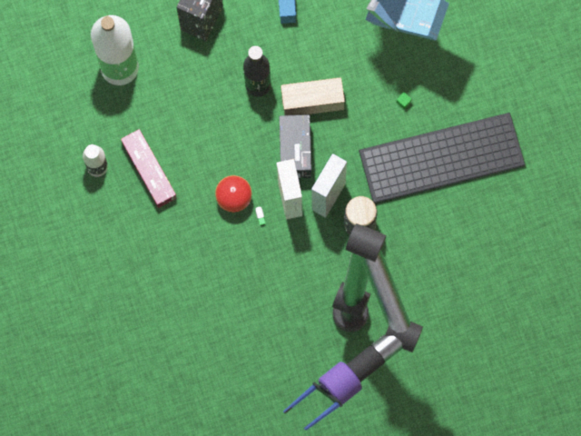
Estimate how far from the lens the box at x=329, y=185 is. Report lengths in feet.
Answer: ~16.0 feet
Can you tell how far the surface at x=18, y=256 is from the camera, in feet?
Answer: ~16.5 feet
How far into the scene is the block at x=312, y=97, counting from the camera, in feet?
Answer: ~16.6 feet
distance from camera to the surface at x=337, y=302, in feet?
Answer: ~15.8 feet
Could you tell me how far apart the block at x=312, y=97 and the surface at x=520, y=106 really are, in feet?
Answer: ~1.6 feet
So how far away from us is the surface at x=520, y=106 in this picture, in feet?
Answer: ~16.7 feet
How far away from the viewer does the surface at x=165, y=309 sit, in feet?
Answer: ~16.4 feet
